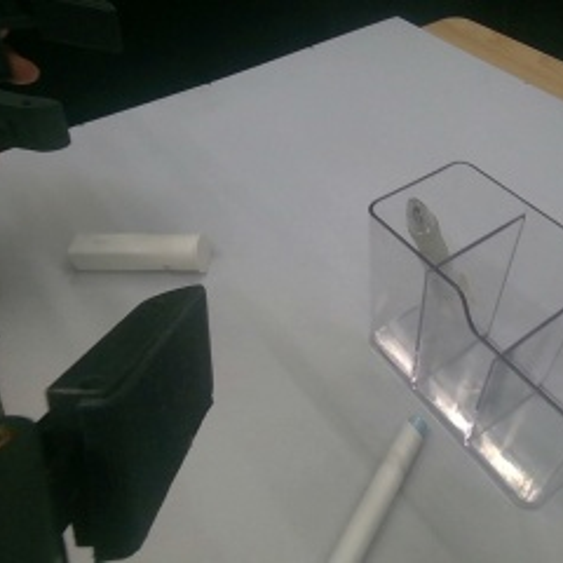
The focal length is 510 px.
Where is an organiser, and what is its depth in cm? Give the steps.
Location: (486, 275)
Endpoints: (430, 407), (555, 222)
Size in pixels = sqrt((555 - 430)**2 + (407 - 222)**2) = 223 px
True size ~ 11.1 cm
Distance from the camera = focal length * true size / size in pixels = 510 * 11.1 / 223 = 25.4 cm
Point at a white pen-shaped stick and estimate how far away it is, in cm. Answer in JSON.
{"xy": [385, 482], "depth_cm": 24.3}
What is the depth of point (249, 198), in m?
0.396
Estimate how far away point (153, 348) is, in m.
0.070
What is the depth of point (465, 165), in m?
0.250
